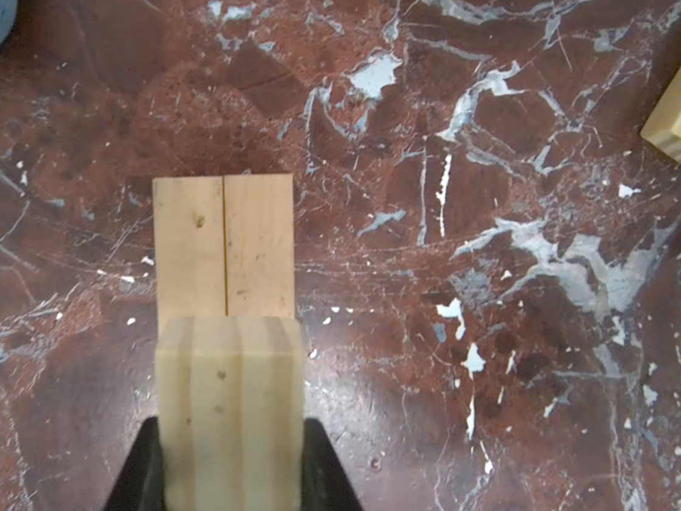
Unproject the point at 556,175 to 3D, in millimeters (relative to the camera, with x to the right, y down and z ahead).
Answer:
(90, -33, 201)

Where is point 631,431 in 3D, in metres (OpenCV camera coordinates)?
(0.127, 0.072, 0.230)

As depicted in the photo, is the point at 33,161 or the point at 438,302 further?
the point at 438,302

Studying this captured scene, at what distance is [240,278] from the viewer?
145 millimetres

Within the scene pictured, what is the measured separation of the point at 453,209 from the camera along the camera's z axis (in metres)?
0.192

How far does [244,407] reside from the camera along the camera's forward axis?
0.264 feet

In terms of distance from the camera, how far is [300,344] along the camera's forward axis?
83 millimetres

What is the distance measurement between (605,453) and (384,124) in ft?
0.570

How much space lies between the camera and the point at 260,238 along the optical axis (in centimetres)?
14.4

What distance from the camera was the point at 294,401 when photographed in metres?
0.082

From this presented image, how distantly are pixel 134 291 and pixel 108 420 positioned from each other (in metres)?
0.055

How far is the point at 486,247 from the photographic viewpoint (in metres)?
0.198

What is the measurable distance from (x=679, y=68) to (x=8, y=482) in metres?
0.334

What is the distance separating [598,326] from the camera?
21.8 cm

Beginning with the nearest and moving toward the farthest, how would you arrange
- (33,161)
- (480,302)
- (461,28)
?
(33,161) → (461,28) → (480,302)

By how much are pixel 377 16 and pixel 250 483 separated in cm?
16.3

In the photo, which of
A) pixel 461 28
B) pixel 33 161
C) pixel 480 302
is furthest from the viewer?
pixel 480 302

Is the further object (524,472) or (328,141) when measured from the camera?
(524,472)

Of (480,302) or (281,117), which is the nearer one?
(281,117)

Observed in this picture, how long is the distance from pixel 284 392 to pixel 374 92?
0.131m

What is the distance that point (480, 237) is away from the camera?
0.647 ft

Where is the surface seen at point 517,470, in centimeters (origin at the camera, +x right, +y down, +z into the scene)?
(7.6, 9.0, 22.0)

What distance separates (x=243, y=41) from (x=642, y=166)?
0.179 metres
